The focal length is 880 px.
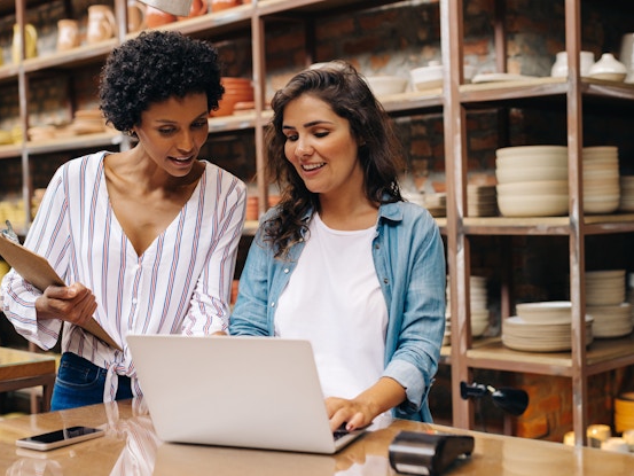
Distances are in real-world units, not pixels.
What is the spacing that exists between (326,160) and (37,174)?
385 cm

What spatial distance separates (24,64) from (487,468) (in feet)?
13.6

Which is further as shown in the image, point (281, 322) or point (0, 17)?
point (0, 17)

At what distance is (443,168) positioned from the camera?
3.55 metres

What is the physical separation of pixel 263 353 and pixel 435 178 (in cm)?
237

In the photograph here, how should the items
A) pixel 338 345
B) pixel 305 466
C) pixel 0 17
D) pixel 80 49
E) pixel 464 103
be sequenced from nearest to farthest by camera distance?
pixel 305 466 < pixel 338 345 < pixel 464 103 < pixel 80 49 < pixel 0 17

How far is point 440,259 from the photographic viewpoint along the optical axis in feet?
6.05

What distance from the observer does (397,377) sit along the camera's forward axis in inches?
65.6

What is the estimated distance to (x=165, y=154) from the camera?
1.89 meters

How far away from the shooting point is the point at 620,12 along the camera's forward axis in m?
3.73

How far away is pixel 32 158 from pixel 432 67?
10.2ft

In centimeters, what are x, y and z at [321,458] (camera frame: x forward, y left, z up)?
(134, -1, -34)

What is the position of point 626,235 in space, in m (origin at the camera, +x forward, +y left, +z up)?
(3.83, -1.35, 0.01)

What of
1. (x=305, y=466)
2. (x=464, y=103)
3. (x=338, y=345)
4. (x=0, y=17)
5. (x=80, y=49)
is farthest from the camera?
(x=0, y=17)

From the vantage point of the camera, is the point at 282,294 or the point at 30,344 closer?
the point at 282,294

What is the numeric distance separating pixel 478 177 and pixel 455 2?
750 mm

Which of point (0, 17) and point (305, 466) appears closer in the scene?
point (305, 466)

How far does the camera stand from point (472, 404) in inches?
119

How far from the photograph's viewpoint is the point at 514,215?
9.67ft

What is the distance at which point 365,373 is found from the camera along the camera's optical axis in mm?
1796

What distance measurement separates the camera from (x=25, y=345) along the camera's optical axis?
17.4 feet

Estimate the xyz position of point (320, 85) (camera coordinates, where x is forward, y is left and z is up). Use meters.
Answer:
(1.92, -0.01, 0.33)

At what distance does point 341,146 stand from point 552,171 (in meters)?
1.25
